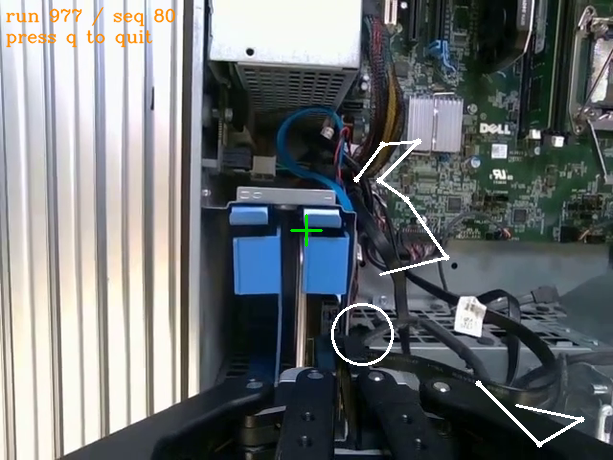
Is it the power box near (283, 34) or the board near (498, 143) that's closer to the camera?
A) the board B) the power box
B
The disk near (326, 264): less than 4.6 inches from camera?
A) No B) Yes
A
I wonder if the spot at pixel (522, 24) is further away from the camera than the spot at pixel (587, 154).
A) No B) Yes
A
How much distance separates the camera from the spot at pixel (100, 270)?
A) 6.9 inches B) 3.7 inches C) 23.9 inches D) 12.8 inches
D
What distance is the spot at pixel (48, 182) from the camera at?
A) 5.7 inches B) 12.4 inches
B
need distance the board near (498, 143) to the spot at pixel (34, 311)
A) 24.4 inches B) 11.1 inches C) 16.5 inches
C
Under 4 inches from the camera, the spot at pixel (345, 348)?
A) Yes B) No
B
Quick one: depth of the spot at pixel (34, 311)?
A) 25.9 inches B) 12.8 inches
B
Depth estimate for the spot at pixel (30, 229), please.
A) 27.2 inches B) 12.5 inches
B
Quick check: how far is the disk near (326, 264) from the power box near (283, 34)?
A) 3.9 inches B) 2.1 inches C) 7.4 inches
A
